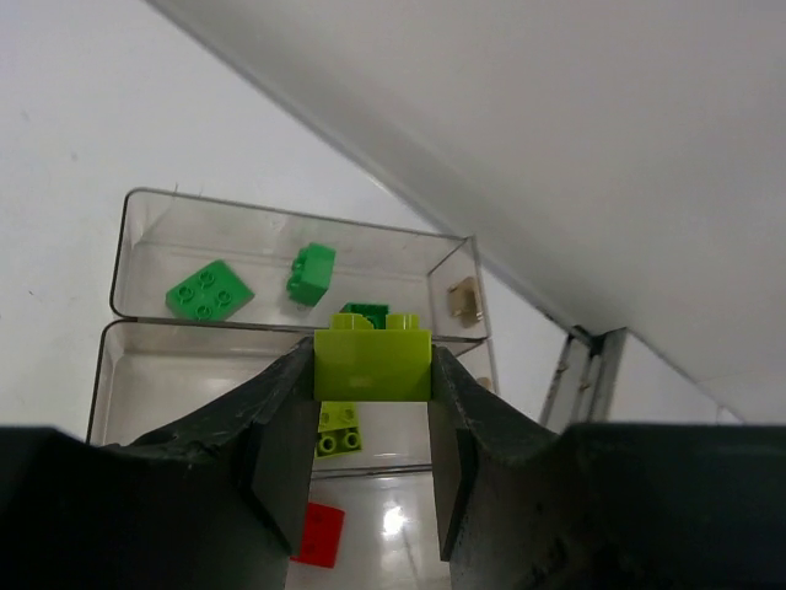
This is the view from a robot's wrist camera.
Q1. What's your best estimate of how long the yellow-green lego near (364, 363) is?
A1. 3.1cm

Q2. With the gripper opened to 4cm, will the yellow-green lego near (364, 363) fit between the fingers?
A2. yes

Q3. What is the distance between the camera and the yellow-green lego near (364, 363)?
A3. 12.9cm

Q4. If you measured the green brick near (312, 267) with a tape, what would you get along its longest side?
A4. 4.3cm

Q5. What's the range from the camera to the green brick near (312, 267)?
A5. 32.5cm

